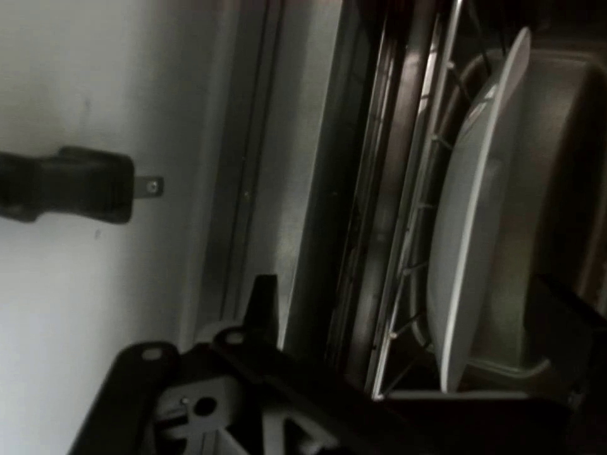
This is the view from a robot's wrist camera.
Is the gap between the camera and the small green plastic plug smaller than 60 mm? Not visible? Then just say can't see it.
can't see it
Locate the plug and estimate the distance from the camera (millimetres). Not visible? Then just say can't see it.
(66, 184), 108 mm
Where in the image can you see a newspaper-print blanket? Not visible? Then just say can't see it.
can't see it
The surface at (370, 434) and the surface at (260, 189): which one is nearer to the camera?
surface at (370, 434)
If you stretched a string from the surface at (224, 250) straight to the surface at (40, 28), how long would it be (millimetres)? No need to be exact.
99
